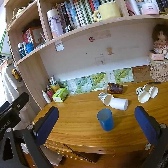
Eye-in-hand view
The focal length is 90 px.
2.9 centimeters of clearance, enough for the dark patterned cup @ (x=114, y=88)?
No
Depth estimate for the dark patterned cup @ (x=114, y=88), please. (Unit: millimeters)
Close to 570 millimeters.
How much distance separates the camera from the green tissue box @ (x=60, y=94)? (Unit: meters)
0.678 meters, roughly.
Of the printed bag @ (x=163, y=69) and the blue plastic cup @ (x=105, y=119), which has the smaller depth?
That would be the blue plastic cup.
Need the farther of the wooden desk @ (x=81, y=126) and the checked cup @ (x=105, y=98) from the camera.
I'd go with the checked cup.
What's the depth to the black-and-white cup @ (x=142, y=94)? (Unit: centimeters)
The depth is 44.3 centimeters.
